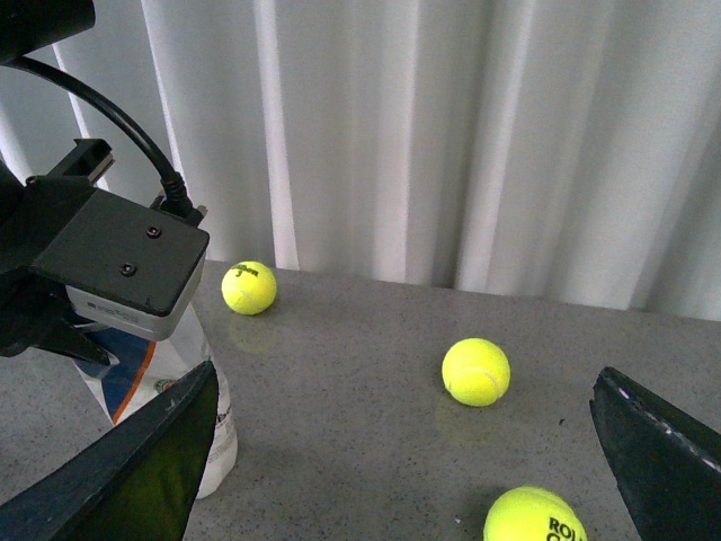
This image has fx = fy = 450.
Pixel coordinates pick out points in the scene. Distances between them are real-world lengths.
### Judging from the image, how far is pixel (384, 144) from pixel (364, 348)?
25.9 cm or so.

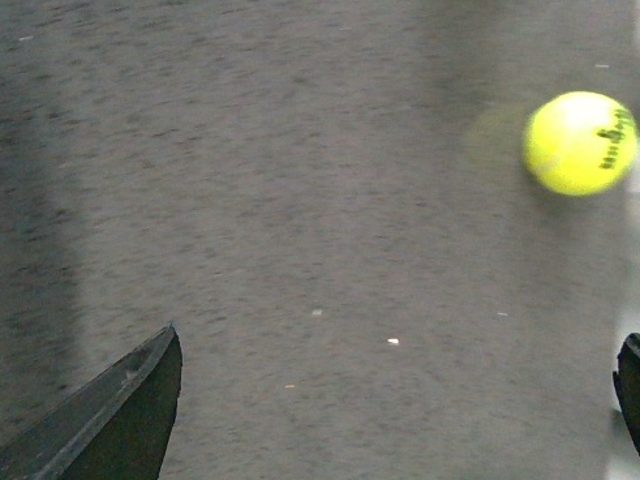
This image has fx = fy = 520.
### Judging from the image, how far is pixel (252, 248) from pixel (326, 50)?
12.0 cm or so.

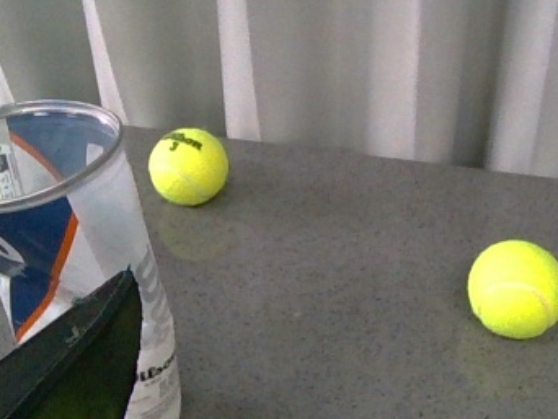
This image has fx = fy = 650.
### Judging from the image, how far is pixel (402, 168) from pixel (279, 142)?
13.7 cm or so.

